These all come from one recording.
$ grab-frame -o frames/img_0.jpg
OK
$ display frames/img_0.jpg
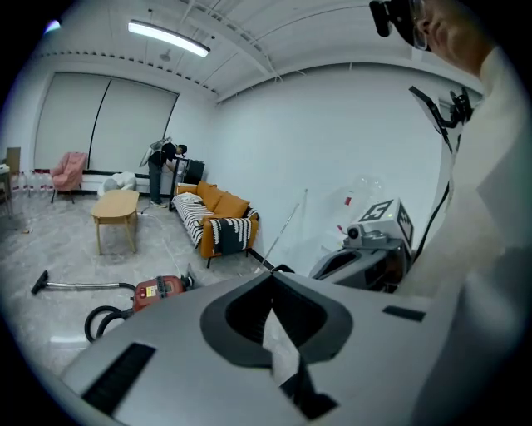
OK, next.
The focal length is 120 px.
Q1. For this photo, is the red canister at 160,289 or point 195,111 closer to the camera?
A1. red canister at 160,289

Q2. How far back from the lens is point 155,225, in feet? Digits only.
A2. 5.0

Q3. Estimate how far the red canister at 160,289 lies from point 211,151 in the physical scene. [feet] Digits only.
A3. 9.6

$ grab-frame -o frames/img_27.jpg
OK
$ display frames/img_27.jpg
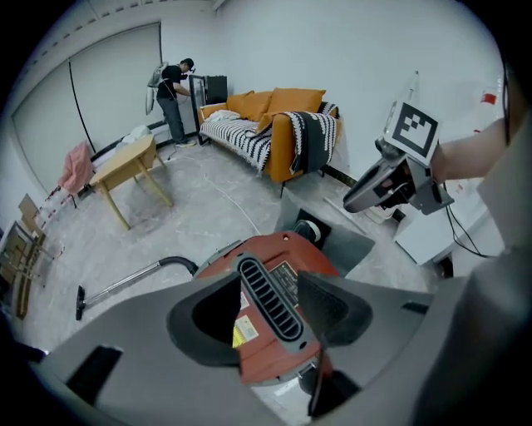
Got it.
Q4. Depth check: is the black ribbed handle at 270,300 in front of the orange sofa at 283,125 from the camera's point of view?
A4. yes

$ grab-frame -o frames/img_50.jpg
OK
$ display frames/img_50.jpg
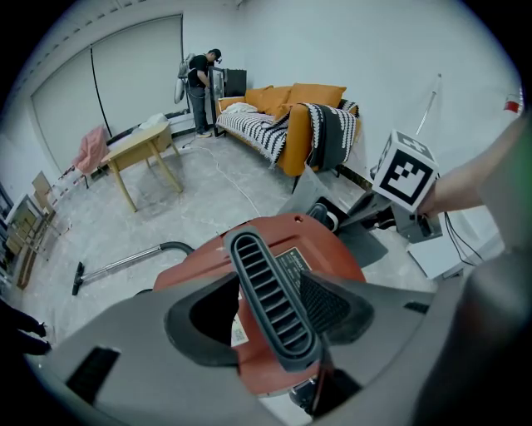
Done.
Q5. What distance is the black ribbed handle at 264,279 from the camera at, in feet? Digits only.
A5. 0.3

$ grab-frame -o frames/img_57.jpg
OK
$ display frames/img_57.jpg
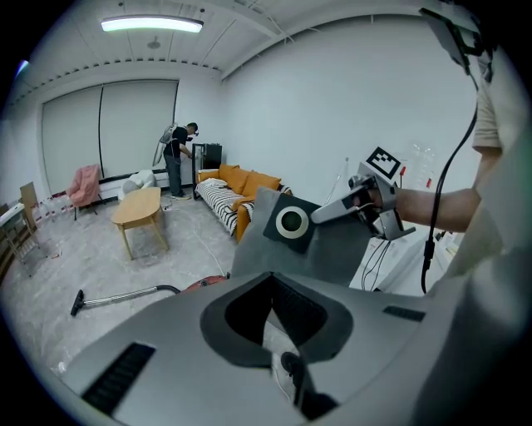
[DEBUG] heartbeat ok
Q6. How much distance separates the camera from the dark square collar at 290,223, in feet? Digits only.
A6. 0.7

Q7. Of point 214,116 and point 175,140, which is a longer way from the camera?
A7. point 214,116

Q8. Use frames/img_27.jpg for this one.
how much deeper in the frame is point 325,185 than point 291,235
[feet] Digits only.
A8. 2.9

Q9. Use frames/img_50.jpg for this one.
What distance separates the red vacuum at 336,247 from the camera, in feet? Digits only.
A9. 0.5

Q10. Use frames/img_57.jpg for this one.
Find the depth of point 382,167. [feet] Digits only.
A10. 0.5

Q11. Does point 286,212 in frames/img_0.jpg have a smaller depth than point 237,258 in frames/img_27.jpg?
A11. no

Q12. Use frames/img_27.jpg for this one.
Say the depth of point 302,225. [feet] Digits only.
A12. 0.8

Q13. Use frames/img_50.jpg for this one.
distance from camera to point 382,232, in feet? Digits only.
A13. 2.2

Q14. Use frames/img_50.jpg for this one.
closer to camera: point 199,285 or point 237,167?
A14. point 199,285

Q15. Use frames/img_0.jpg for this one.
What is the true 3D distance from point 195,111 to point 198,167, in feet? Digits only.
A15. 4.8

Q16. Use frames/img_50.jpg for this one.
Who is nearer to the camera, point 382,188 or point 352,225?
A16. point 382,188

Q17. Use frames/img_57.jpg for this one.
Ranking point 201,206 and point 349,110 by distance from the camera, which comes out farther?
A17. point 201,206

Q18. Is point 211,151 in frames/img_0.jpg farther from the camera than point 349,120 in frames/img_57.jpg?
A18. yes

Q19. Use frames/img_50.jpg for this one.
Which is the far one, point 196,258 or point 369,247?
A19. point 369,247

